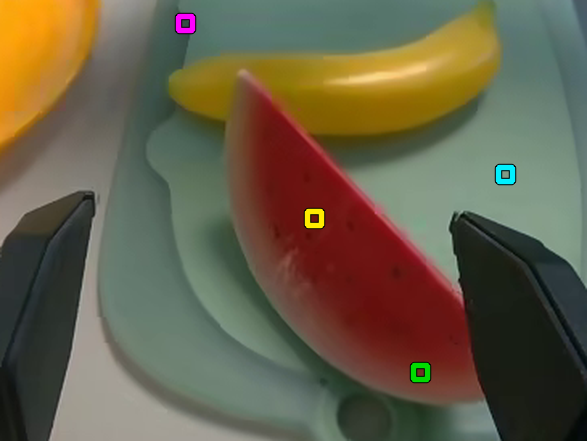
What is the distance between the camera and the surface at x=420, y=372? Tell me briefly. Approximately 17 centimeters.
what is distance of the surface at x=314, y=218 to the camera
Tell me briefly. 18 centimeters.
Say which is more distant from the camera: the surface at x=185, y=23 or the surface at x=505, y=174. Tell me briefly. That's the surface at x=185, y=23.
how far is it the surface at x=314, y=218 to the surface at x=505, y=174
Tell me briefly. Estimated: 10 centimeters.
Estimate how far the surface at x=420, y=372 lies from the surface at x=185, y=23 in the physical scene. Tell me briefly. I get 21 centimeters.
